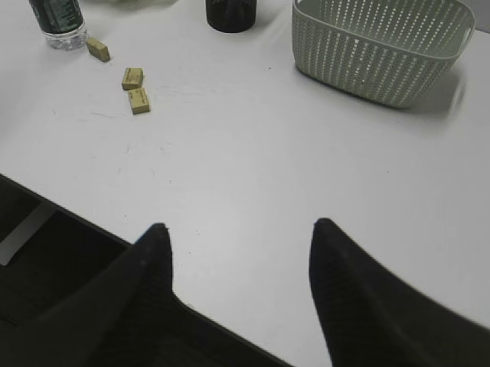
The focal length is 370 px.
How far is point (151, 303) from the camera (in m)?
0.096
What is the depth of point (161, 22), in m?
0.577
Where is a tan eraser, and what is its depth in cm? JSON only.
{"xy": [138, 99], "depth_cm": 46.1}
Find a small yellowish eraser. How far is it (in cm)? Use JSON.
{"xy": [133, 74], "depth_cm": 48.7}
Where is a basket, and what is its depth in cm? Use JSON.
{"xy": [383, 51], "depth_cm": 42.0}
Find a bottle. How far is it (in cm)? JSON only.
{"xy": [60, 19], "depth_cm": 49.5}
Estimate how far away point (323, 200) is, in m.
0.396
